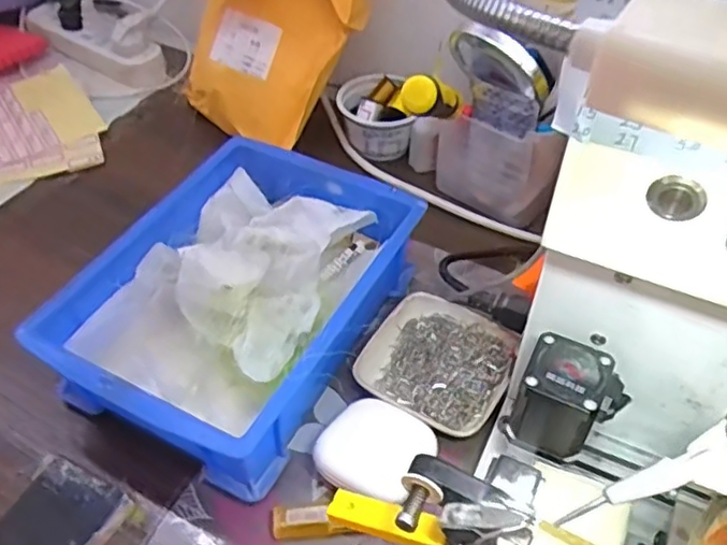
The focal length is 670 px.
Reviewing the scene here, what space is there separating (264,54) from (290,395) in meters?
0.372

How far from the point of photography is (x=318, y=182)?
1.778 ft

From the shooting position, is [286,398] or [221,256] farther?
[221,256]

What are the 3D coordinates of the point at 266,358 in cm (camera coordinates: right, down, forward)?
(-6.5, 5.8, 45.3)

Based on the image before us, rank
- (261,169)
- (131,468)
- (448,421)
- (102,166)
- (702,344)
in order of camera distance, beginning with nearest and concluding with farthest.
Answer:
1. (702,344)
2. (448,421)
3. (131,468)
4. (261,169)
5. (102,166)

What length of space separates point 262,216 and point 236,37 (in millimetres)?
207

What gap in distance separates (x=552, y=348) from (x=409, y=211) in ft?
0.563

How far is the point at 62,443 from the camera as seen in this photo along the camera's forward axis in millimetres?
454

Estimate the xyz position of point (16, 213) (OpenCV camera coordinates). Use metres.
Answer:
(-0.317, -0.054, 0.618)

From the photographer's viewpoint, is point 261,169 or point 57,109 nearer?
point 261,169

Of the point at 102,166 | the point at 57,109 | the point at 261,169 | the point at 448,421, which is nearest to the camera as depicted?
the point at 448,421

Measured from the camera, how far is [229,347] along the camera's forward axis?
455 millimetres

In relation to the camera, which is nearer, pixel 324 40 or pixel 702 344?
pixel 702 344

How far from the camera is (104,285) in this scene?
0.472 meters

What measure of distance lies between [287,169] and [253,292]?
5.27 inches

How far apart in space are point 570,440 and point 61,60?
0.690m

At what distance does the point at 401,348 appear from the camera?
49.2 centimetres

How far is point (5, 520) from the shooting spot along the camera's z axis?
416 millimetres

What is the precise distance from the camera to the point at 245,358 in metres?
0.444

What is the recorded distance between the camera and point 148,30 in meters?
0.748

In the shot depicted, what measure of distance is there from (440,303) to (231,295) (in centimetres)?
15.5

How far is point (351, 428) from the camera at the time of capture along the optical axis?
0.432m

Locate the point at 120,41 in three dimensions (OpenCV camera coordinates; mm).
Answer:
(-264, -251, 736)
